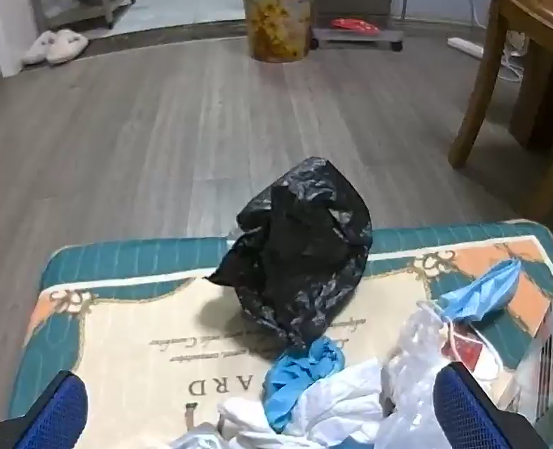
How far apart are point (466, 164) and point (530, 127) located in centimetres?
23.7

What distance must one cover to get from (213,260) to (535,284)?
0.996 feet

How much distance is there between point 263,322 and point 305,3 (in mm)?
1188

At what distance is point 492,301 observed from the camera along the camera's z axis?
301 millimetres

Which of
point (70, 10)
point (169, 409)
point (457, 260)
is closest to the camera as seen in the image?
point (169, 409)

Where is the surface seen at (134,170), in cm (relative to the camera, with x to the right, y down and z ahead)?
(-31.0, -12.1, 90.5)

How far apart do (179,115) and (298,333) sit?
2.943 ft

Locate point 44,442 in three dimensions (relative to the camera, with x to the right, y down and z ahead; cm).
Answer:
(-5.0, 4.6, 7.4)

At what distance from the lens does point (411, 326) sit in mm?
290

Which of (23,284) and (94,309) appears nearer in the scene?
(94,309)

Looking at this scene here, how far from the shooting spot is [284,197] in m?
0.29

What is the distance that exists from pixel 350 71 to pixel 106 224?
0.88 meters

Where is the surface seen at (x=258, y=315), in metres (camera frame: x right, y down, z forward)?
(-0.012, 0.065, 0.303)

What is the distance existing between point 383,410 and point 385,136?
2.741 ft

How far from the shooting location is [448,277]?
0.37m

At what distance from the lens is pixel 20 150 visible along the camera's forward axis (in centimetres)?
100.8

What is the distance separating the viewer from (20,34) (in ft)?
4.99

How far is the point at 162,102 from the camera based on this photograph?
1.15 m

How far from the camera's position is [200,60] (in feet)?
4.51

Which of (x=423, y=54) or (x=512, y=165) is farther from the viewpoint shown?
(x=423, y=54)

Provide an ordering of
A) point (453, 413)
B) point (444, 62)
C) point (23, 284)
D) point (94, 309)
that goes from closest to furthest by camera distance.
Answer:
point (453, 413) < point (94, 309) < point (23, 284) < point (444, 62)

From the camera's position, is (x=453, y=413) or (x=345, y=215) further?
(x=345, y=215)

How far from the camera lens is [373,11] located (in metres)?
1.45
